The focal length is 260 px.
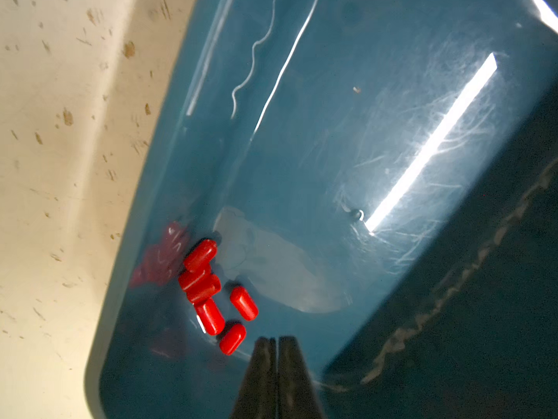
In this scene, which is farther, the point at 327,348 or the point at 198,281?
the point at 327,348

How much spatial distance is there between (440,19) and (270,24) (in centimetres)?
6.8

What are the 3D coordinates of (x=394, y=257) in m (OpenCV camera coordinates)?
(0.062, 0.024, 0.141)

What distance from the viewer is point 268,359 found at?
0.082 metres

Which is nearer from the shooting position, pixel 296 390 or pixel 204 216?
pixel 296 390

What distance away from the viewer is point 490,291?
12.7cm

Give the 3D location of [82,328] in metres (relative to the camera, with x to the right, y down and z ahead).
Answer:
(-0.130, 0.074, 0.172)

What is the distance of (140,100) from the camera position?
119 mm

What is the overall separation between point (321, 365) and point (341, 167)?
0.396 feet

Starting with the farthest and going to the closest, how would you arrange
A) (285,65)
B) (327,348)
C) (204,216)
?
(327,348)
(204,216)
(285,65)

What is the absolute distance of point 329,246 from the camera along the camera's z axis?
5.54 inches

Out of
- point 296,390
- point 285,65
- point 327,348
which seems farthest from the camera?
point 327,348

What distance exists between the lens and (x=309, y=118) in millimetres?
117

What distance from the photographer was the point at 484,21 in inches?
4.02

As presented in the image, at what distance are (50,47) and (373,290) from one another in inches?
7.60

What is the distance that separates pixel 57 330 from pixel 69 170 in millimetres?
109

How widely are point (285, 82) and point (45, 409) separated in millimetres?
285

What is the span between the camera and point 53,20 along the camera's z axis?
0.108 metres

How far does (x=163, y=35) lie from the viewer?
0.109 metres

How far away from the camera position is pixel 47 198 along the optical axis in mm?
139

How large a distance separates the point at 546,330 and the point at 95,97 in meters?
0.215

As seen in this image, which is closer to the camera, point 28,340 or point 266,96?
point 266,96

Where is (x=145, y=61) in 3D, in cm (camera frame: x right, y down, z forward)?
(-5.9, -6.2, 11.3)
